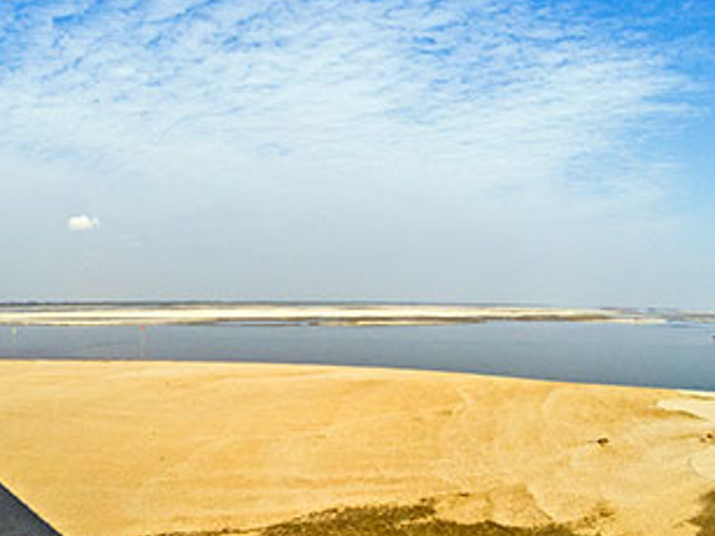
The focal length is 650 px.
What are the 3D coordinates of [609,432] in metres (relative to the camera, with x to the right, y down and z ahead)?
(5.47, 3.59, 14.16)

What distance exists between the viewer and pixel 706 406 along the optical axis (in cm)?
1746

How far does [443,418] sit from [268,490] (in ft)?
20.7

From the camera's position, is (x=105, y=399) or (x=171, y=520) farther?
(x=105, y=399)

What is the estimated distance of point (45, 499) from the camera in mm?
9414

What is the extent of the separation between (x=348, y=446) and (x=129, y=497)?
4498mm

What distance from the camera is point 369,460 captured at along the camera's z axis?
11.9 m

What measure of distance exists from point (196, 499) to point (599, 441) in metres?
8.24

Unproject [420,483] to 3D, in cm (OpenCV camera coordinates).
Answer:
(102, 353, 1059)

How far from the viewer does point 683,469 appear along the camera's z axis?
11549 mm

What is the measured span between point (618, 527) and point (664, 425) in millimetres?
7322

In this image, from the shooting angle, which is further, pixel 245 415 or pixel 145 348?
pixel 145 348

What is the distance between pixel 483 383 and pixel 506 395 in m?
2.11

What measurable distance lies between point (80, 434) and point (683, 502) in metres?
11.3

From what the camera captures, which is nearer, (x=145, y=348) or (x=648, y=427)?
(x=648, y=427)

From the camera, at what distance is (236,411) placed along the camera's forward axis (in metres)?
16.0

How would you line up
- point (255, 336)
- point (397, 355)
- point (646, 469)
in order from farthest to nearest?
point (255, 336) > point (397, 355) > point (646, 469)

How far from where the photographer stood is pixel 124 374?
2297 centimetres

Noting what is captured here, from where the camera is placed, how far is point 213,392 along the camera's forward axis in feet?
61.5

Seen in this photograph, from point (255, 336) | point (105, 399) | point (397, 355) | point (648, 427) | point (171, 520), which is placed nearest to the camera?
point (171, 520)

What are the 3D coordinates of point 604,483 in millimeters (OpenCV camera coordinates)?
(4022, 3530, 10602)

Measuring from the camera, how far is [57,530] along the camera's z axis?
8293 millimetres

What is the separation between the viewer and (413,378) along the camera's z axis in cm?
2151
